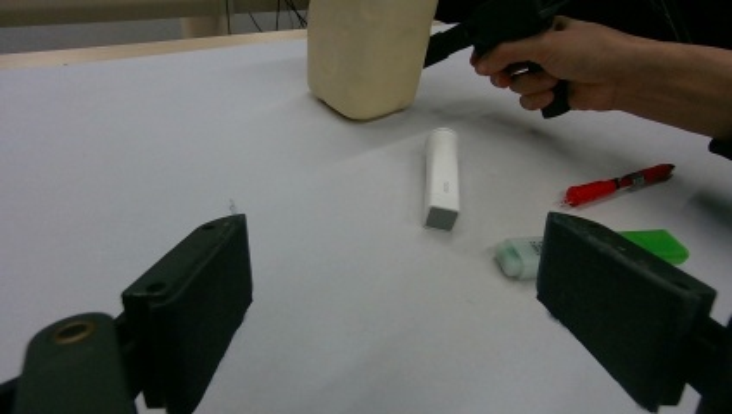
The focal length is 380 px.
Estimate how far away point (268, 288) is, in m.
0.19
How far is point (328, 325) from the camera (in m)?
0.18
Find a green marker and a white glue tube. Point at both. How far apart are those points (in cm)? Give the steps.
Green marker: pixel (517, 250), depth ≈ 21.2 cm
White glue tube: pixel (442, 187), depth ≈ 24.0 cm
Difference across the image ≈ 5.3 cm
Depth difference = 24.0 - 21.2 = 2.8 cm
Total distance = √(difference across the image² + depth difference²) = √(5.3² + 2.8²) = 6.0 cm
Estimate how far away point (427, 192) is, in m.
0.25
